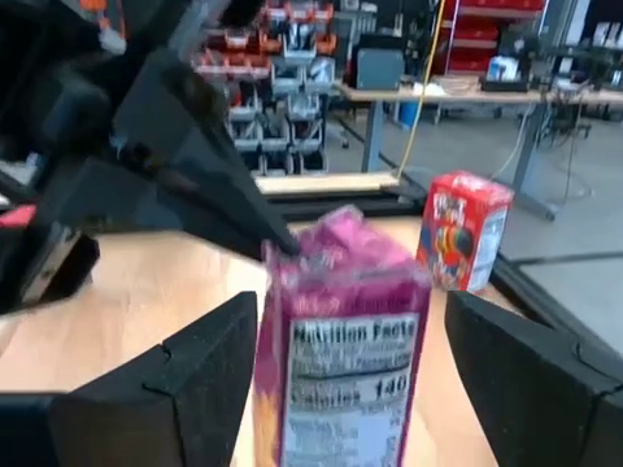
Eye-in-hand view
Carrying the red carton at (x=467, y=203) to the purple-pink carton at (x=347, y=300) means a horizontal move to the left in the frame.
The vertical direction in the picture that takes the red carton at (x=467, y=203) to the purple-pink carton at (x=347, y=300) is down.
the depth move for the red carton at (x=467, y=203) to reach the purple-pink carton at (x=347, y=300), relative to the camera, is closer
